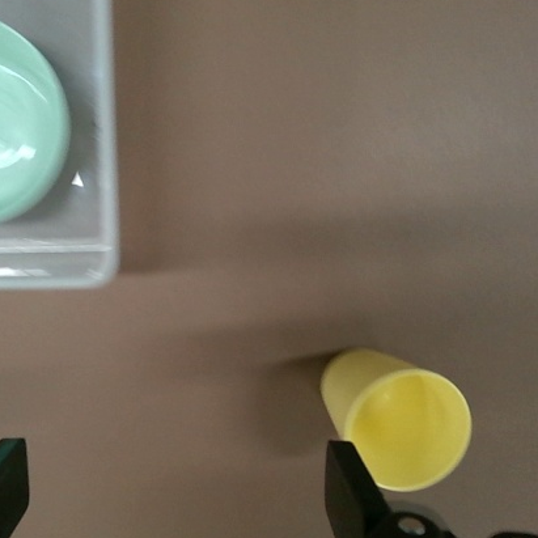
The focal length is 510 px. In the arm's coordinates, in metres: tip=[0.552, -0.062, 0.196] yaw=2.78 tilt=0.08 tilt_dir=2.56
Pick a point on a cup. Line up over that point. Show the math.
Cup: at (406, 418)
Where the gripper would land: (172, 336)
Offset right in the image ≈ 0.159 m
Offset up in the image ≈ -0.055 m
Image right, in the arm's axes = (cos(yaw), sin(yaw)) = (cos(2.78), sin(2.78)) = (-0.935, 0.354)
Image up, in the arm's axes = (-sin(yaw), cos(yaw)) = (-0.354, -0.935)
Move = offset right * image right + offset up * image up = 0.159 * (-0.935, 0.354) + (-0.055) * (-0.354, -0.935) = (-0.129, 0.108) m
Goal = tip + move = (0.552, -0.062) + (-0.129, 0.108) = (0.423, 0.046) m
Length of the move = sqrt((-0.129)^2 + 0.108^2) = 0.168 m
Lined up before moving (within 0.02 m)? 0.168 >= 0.02, so no
